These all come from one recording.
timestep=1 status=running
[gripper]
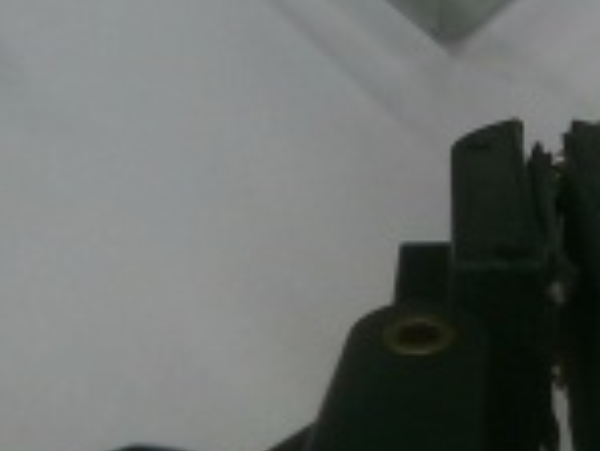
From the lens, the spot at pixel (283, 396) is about twenty-one centimetres away.
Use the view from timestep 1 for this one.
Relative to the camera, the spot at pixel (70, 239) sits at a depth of twenty-three centimetres.
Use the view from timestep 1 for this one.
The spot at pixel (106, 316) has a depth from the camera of twenty-two centimetres.
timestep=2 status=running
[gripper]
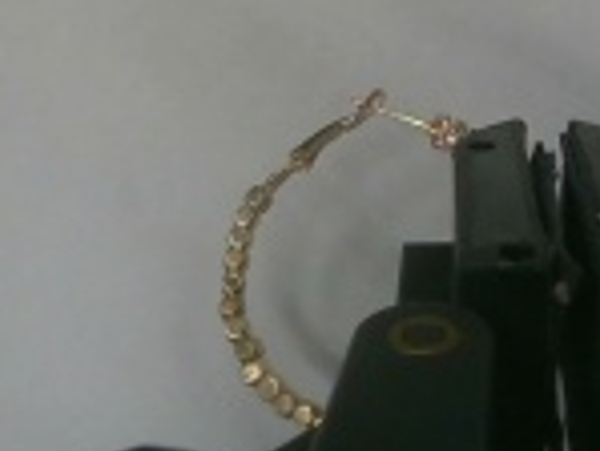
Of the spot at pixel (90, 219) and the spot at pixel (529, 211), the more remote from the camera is the spot at pixel (90, 219).
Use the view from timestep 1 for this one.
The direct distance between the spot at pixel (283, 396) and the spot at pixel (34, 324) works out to six centimetres.
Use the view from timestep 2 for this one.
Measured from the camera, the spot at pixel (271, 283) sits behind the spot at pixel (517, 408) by six centimetres.
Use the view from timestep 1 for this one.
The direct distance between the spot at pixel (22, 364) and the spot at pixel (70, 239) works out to three centimetres.
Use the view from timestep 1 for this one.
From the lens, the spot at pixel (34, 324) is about twenty-two centimetres away.
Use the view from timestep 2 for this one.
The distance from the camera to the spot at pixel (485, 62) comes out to fourteen centimetres.
